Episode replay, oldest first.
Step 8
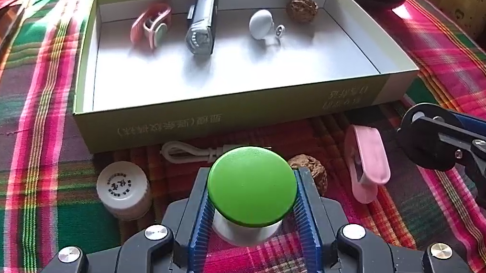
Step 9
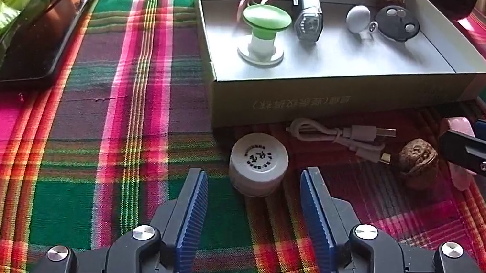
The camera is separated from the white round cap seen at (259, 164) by 13.2 centimeters.
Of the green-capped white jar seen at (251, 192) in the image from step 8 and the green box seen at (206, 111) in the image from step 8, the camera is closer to the green-capped white jar.
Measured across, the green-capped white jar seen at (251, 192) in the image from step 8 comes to 3.0 centimeters.
